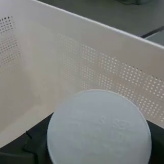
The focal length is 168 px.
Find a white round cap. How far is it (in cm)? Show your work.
Position in the image: (99, 135)
Edges: (47, 137), (150, 137)
Size in the image = 150 − 47 = 103 px
Actual size ≈ 4.6 cm
Distance from the camera = focal length × actual size / size in the image = 168 × 4.6 / 103 = 7.5 cm
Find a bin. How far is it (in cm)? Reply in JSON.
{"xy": [9, 72], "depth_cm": 27.6}
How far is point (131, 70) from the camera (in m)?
0.165
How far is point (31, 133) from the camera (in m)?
0.071
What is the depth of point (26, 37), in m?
0.251
